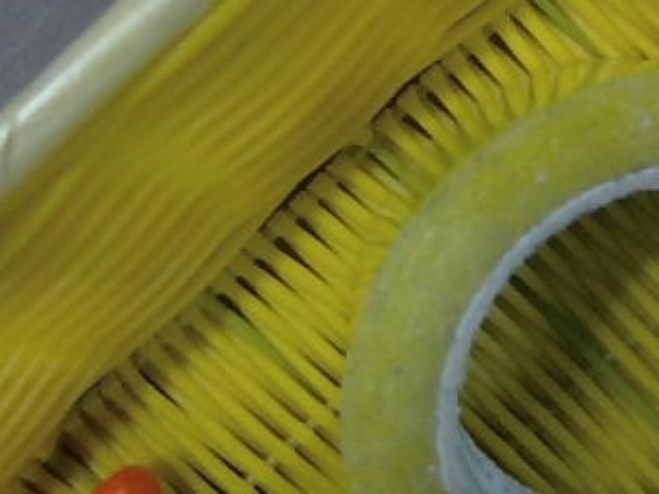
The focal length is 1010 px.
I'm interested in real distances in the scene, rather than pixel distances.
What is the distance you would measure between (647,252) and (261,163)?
0.078m

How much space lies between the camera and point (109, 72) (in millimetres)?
132

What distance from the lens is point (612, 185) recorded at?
0.461 ft

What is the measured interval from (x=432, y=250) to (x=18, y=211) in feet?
0.184

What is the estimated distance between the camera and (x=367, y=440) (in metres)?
0.150

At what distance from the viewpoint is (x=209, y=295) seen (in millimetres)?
198

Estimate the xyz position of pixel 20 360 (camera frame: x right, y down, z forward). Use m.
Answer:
(-0.049, 0.018, 0.171)

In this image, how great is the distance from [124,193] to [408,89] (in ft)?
0.199

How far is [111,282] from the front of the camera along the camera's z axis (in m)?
0.172

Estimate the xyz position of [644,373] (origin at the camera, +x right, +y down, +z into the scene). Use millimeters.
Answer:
(63, 26, 198)

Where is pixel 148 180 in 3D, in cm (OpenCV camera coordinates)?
(-2.7, -1.0, 15.5)

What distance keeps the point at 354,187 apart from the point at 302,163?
1.5 centimetres

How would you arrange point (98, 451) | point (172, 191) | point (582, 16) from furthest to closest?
point (98, 451)
point (582, 16)
point (172, 191)

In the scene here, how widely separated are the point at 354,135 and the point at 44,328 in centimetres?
6.2

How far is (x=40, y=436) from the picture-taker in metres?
0.197

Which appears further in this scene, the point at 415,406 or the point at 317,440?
the point at 317,440

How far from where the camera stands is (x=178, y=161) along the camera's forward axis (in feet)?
0.515

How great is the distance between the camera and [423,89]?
0.622 feet

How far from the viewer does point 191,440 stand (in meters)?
0.204

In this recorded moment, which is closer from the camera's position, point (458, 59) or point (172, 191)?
point (172, 191)

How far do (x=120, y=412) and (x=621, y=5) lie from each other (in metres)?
0.125

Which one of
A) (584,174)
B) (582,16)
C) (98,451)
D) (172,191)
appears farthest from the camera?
(98,451)

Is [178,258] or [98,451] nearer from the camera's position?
[178,258]
